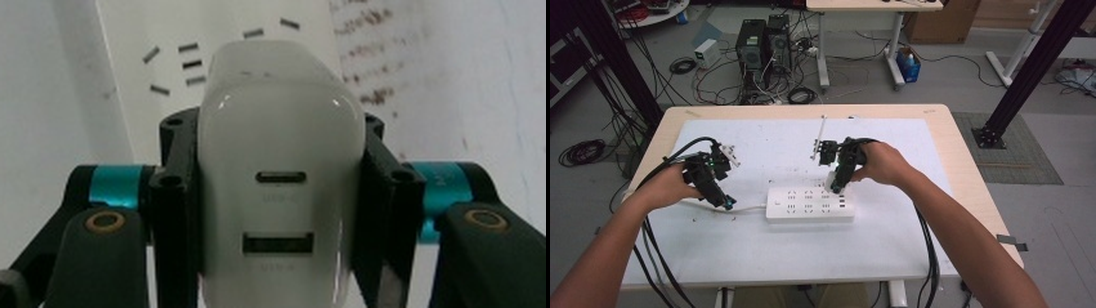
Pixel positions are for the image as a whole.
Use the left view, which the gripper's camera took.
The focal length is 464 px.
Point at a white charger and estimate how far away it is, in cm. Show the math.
Location: (279, 191)
Opposite edges: (204, 183), (357, 183)
Apparent size = 357 - 204 = 153 px
Real size ≈ 2.8 cm
Distance = focal length · real size / apparent size = 464 · 2.8 / 153 = 8.5 cm
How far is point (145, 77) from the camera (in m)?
0.177
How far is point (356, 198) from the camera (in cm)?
8.8
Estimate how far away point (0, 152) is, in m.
0.209
